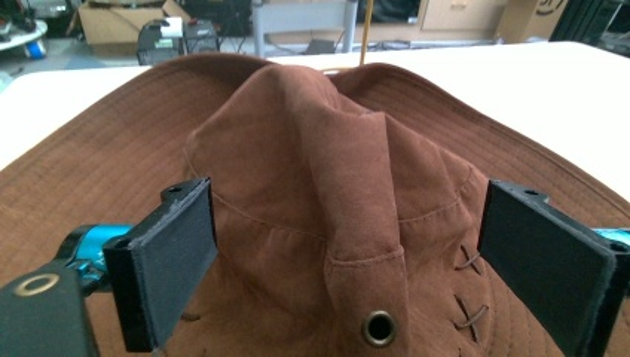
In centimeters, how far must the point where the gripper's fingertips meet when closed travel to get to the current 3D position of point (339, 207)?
2.8

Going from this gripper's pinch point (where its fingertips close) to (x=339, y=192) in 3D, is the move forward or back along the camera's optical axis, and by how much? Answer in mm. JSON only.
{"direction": "back", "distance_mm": 27}

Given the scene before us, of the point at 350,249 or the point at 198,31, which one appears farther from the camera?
the point at 198,31

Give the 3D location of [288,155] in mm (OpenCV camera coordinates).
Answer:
(-9, -8, 111)

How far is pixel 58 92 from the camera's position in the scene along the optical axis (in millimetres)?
366

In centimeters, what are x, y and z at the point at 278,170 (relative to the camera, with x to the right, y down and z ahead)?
(-1.3, -0.3, 11.2)

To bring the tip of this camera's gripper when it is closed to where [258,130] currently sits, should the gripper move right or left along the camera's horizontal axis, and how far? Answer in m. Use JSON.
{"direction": "left", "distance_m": 0.030}

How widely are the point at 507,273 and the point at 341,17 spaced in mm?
2009

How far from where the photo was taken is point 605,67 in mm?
506

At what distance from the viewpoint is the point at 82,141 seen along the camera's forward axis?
7.94 inches

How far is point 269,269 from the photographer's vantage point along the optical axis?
4.41 inches

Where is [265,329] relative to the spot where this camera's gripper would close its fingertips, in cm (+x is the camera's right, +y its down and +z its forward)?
(-2.8, 4.8, 0.6)

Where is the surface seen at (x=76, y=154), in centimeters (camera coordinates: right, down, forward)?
(-14.7, -1.5, 19.7)

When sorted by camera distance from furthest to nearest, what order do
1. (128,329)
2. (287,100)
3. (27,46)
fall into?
(27,46), (287,100), (128,329)

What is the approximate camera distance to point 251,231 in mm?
114

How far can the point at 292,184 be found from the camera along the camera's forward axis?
0.11 meters

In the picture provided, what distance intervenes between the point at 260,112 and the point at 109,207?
129mm

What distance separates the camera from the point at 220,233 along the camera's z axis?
0.12 m

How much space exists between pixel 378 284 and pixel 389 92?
0.24 meters

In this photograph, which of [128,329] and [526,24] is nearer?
[128,329]

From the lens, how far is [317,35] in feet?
8.79

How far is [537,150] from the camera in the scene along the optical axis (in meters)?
0.22

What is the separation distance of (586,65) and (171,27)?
1537 mm

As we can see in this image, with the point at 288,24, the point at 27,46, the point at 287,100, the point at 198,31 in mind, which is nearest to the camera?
the point at 287,100

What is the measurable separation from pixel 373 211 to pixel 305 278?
0.125 ft

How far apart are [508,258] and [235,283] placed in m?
0.10

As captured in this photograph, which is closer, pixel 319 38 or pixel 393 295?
pixel 393 295
